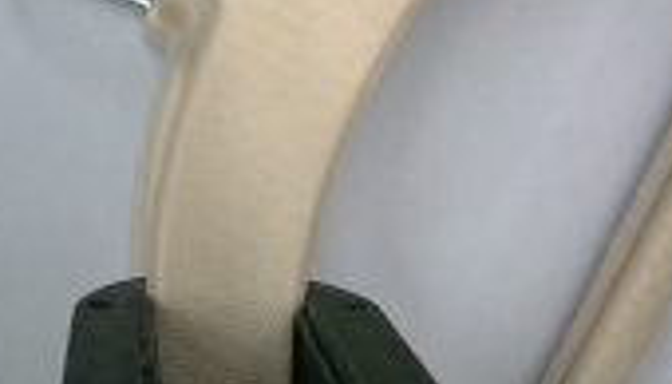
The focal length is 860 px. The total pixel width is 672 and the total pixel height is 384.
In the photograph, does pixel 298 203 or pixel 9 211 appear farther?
pixel 9 211

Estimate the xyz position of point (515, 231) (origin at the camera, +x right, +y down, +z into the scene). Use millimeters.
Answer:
(23, 6, 124)

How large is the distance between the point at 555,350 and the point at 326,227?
35 millimetres

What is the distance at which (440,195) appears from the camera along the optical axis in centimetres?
12.3

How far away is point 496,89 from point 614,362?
0.130 ft

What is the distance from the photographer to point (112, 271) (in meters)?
0.115

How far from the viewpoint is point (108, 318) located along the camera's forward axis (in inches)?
3.42

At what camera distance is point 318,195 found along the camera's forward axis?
0.094 metres

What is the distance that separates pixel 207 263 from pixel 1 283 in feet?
0.131

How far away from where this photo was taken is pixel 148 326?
0.295ft

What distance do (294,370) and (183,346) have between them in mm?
12

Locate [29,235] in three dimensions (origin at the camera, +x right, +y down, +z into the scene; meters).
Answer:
(-0.043, 0.006, 0.116)

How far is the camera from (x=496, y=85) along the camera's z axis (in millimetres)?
126

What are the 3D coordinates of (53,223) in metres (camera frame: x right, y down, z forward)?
(-0.039, 0.004, 0.116)

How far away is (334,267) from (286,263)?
23mm

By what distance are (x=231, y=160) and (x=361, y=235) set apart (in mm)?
34

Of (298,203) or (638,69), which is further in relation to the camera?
(638,69)

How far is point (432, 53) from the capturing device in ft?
0.411

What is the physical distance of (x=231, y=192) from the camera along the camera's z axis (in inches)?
3.65

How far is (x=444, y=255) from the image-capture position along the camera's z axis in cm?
12.3

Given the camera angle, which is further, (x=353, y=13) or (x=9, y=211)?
(x=9, y=211)
